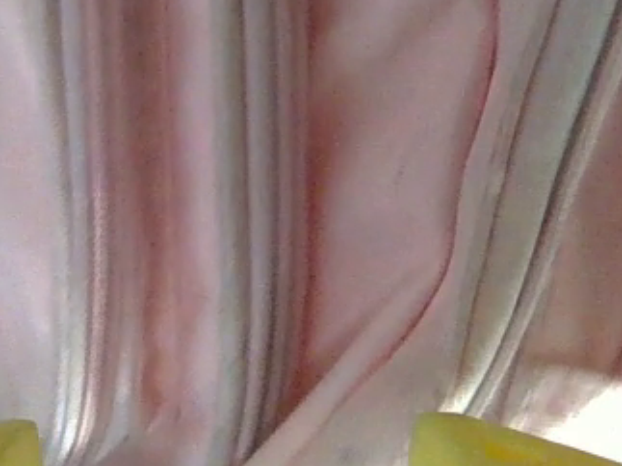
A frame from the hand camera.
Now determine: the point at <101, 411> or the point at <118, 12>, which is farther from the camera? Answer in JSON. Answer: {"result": "point at <101, 411>"}
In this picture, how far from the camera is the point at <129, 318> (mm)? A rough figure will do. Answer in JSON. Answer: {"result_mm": 138}
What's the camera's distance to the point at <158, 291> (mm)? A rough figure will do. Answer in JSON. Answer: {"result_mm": 138}
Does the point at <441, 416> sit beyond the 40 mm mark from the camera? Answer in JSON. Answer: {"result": true}
